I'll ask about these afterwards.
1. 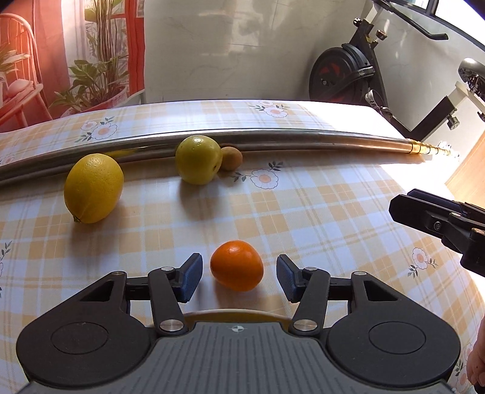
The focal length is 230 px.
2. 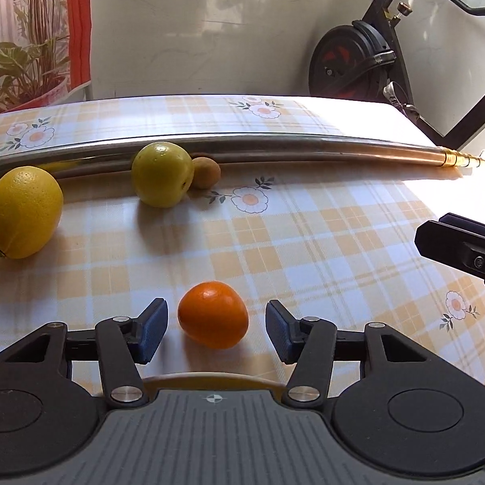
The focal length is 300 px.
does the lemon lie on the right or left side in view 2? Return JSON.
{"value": "left"}
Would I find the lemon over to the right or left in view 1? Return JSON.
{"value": "left"}
